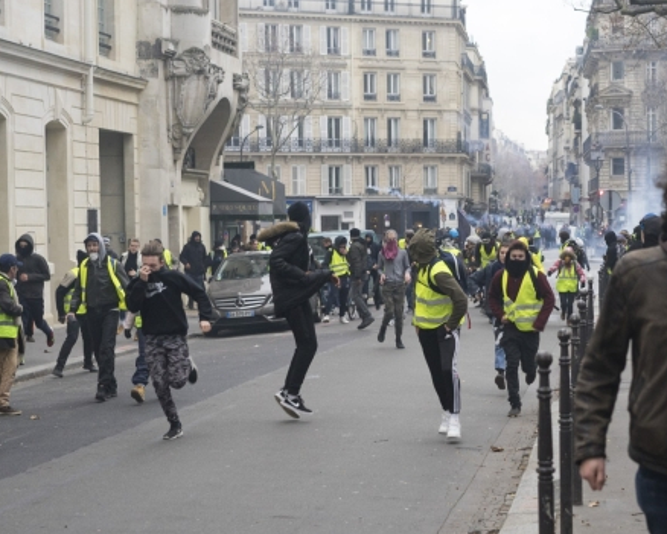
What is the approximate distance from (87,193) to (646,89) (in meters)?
56.5

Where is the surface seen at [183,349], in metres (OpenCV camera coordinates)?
(-1.32, 0.73, 11.50)

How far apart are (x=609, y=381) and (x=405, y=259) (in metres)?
17.7

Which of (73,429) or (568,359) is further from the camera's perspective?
(73,429)

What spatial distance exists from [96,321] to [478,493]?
24.1 ft

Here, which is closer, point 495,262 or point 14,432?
point 14,432

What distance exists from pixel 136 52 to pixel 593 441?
29.0m

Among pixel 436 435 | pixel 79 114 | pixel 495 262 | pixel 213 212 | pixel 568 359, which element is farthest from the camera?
pixel 213 212

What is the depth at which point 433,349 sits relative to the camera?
1086 cm

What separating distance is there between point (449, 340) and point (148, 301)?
8.93 feet

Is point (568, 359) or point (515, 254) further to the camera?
point (515, 254)

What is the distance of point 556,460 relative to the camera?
365 inches

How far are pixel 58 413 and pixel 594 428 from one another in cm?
981

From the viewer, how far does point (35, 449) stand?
35.8ft

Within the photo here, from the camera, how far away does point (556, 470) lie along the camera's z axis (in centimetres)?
881

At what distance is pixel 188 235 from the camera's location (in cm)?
3607

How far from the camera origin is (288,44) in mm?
78312

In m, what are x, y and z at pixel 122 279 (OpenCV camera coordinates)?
(-2.40, 0.14, 14.87)

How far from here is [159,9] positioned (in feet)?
106

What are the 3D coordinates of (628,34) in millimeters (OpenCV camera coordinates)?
(6685, -5286, 29326)

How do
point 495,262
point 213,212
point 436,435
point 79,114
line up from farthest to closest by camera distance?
1. point 213,212
2. point 79,114
3. point 495,262
4. point 436,435

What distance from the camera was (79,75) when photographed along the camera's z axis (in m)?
28.1

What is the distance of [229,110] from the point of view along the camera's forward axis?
37323 millimetres
